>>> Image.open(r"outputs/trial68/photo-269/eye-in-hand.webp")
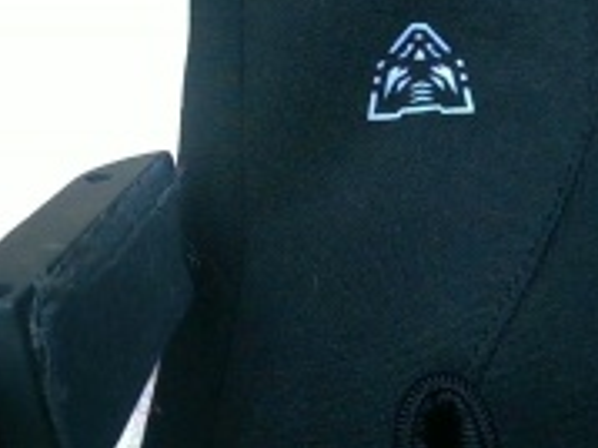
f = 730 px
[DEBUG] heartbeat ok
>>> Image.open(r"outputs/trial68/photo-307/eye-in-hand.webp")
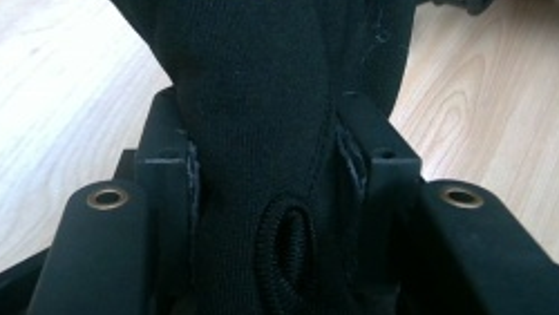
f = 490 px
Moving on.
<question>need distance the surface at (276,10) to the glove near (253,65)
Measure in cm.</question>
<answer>~1.2 centimeters</answer>
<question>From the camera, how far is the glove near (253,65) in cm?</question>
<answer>I'd estimate 8.9 centimeters.</answer>
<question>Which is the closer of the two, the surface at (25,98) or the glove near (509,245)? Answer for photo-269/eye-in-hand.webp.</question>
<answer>The glove near (509,245) is closer.</answer>
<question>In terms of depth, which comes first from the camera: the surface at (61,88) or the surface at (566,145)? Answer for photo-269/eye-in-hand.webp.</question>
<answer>Should be the surface at (566,145).</answer>
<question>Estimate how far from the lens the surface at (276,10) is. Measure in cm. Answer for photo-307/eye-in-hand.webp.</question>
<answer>Somewhere near 9.1 centimeters.</answer>
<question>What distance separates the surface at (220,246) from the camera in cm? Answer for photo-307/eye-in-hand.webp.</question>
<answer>It's roughly 8.5 centimeters from the lens.</answer>
